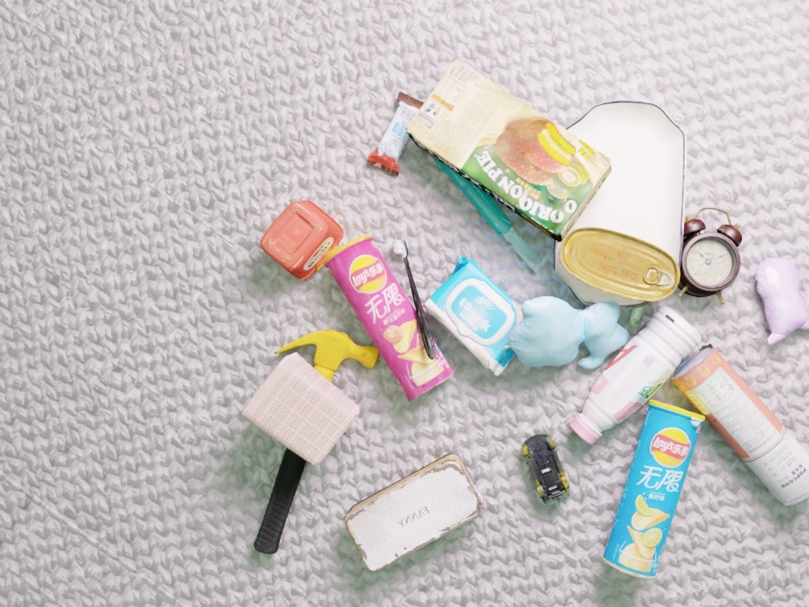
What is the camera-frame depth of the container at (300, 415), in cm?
96.9
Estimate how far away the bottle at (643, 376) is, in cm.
100.6
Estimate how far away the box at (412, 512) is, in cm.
101.2
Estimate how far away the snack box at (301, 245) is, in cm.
100.6
